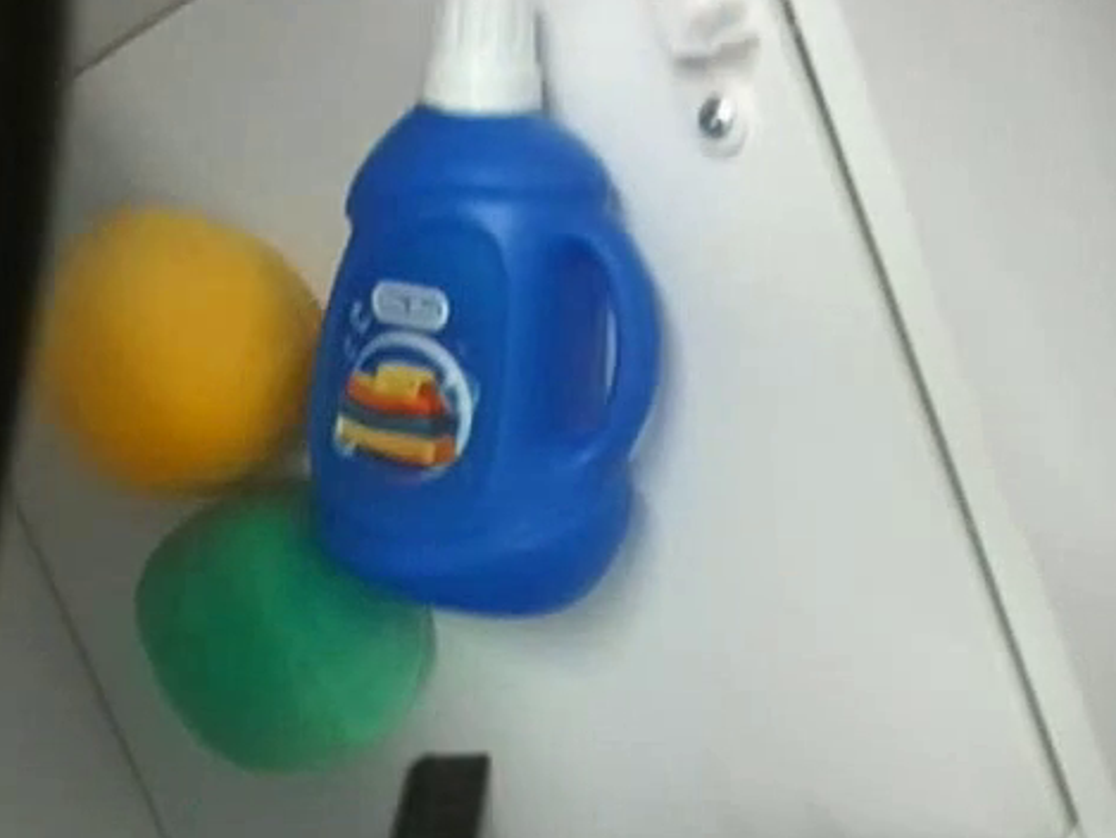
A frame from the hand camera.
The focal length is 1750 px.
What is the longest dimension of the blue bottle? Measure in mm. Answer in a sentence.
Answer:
Measured along its longest side, the blue bottle is about 106 millimeters.
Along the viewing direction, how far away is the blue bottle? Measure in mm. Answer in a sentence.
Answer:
In this image, the depth of the blue bottle is roughly 345 millimeters.
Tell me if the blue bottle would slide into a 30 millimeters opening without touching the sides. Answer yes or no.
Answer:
no
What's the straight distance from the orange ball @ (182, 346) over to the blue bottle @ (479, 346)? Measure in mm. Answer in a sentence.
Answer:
The direct distance between the orange ball and the blue bottle works out to 72 millimeters.
